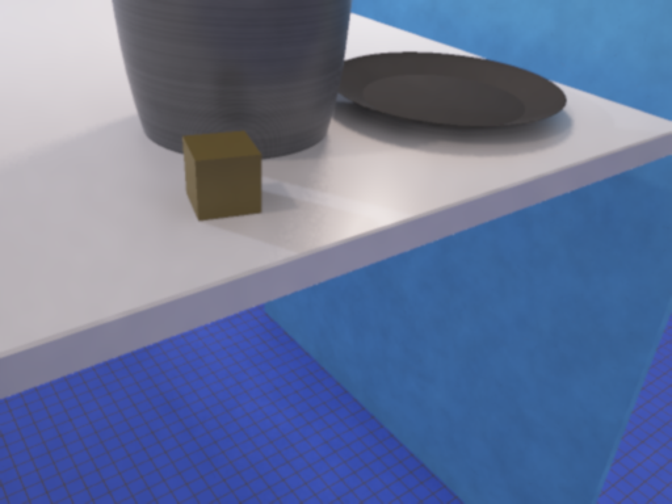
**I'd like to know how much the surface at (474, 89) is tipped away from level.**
~0°.

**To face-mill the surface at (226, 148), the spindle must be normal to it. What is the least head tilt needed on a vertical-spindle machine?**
~0°.

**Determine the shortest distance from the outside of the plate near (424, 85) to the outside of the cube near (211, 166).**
~17 centimetres.

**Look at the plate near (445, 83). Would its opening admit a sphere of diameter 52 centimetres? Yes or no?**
No.

